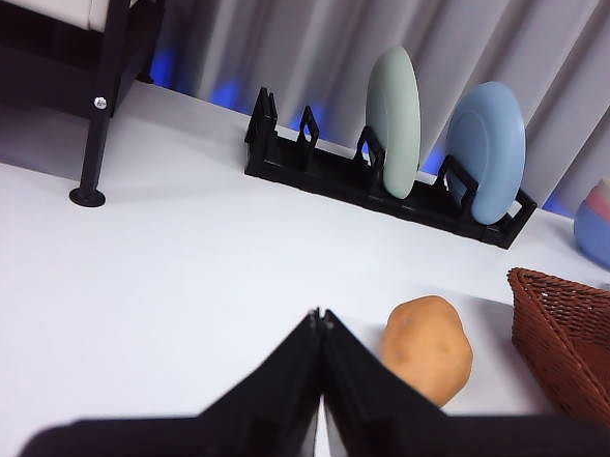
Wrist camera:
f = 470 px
Please tell me the depth of the potato at column 427, row 346 as seen from the camera. Report lengths in cm. Roughly is fine. approximately 31 centimetres
Please tell me the depth of the spot at column 204, row 284 as seen from the camera. Report lengths in cm. Roughly is fine. approximately 38 centimetres
Please tell me the depth of the spot at column 177, row 75 as seen from the camera. Report lengths in cm. Roughly is fine. approximately 77 centimetres
Please tell me the depth of the spot at column 214, row 152 as seen from the camera. Report lengths in cm. Roughly is fine. approximately 59 centimetres
